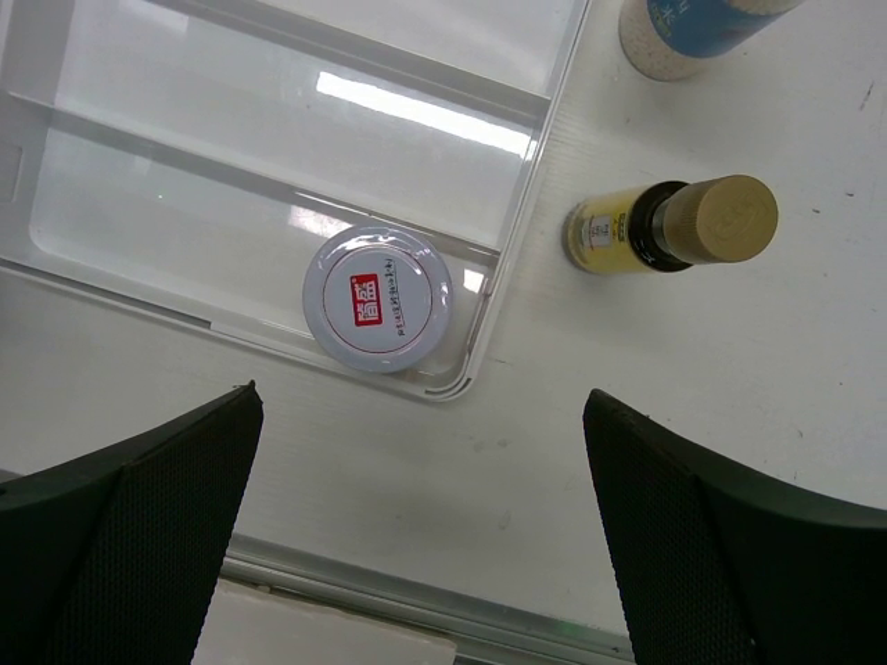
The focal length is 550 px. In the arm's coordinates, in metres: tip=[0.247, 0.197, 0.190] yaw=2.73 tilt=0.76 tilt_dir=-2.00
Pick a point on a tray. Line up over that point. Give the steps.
Tray: pixel (189, 144)
Going straight down, the gripper lands at: (426, 357)
Gap right in the picture ~ -0.135 m
Gap up in the picture ~ 0.105 m
Picture right, in the arm's axes = (cos(yaw), sin(yaw)) = (cos(2.73), sin(2.73)) = (-0.916, 0.400)
Picture up, in the arm's axes = (-sin(yaw), cos(yaw)) = (-0.400, -0.916)
Move = gap right * picture right + gap up * picture up = -0.135 * (-0.916, 0.400) + 0.105 * (-0.400, -0.916) = (0.082, -0.150) m
New position = tip + move = (0.247, 0.197) + (0.082, -0.150) = (0.329, 0.047) m
Length of the move = sqrt(0.082**2 + (-0.150)**2) = 0.171 m
Lined up already (within 0.02 m)? 0.171 >= 0.02, so no
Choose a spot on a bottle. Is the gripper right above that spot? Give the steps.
Bottle: pixel (667, 227)
Going straight down, the gripper lands at: (426, 357)
Gap right in the picture ~ 0.086 m
Gap up in the picture ~ 0.052 m
Picture right, in the arm's axes = (cos(yaw), sin(yaw)) = (cos(2.73), sin(2.73)) = (-0.916, 0.400)
Picture up, in the arm's axes = (-sin(yaw), cos(yaw)) = (-0.400, -0.916)
Move = gap right * picture right + gap up * picture up = 0.086 * (-0.916, 0.400) + 0.052 * (-0.400, -0.916) = (-0.100, -0.013) m
New position = tip + move = (0.247, 0.197) + (-0.100, -0.013) = (0.147, 0.184) m
Length of the move = sqrt((-0.100)**2 + (-0.013)**2) = 0.101 m
Lined up (within 0.02 m)? 0.101 >= 0.02, so no
